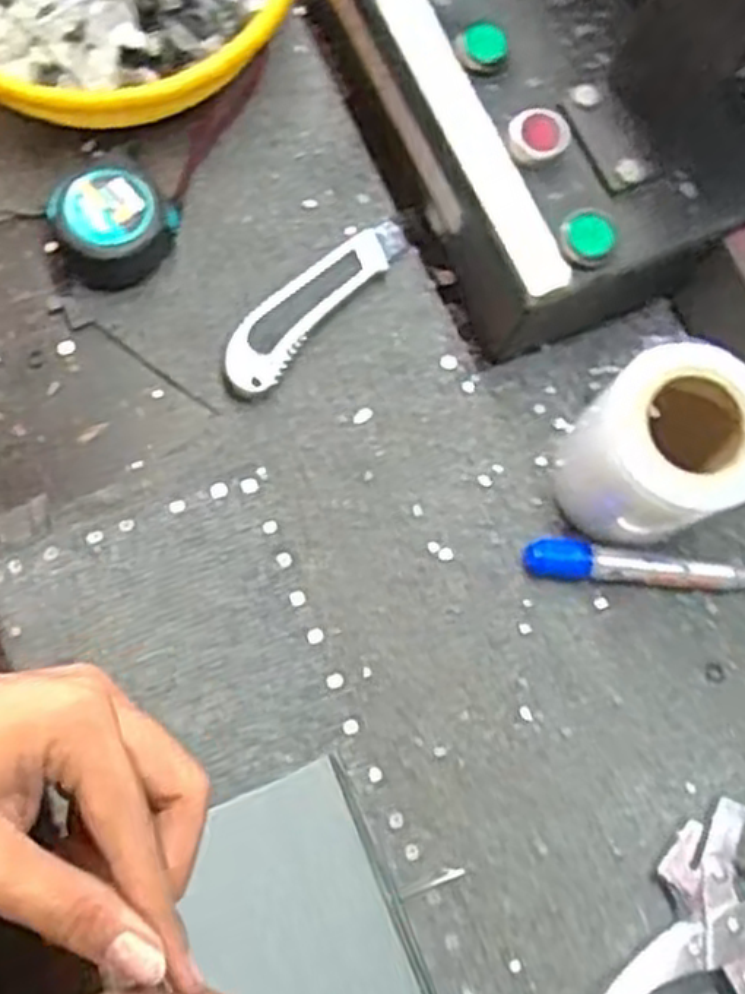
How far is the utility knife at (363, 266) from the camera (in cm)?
59.2
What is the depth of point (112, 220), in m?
0.560
